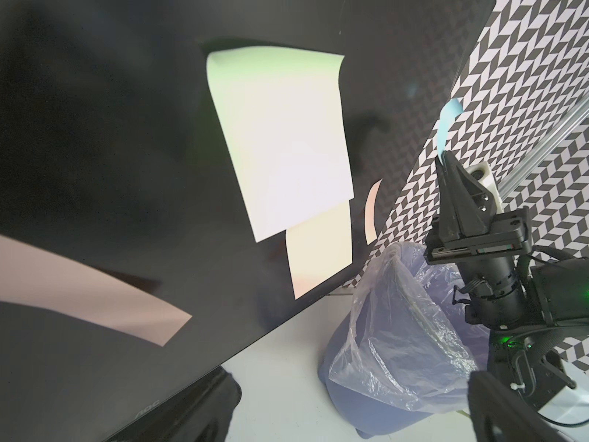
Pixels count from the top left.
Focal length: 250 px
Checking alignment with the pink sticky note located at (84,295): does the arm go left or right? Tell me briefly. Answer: It's left for the pink sticky note located at (84,295).
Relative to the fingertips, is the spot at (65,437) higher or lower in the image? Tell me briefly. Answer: The spot at (65,437) is lower in the image.
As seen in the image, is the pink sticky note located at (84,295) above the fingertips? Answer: Yes.
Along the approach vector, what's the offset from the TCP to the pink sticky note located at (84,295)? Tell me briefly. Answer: The pink sticky note located at (84,295) is 1.4 centimeters ahead.
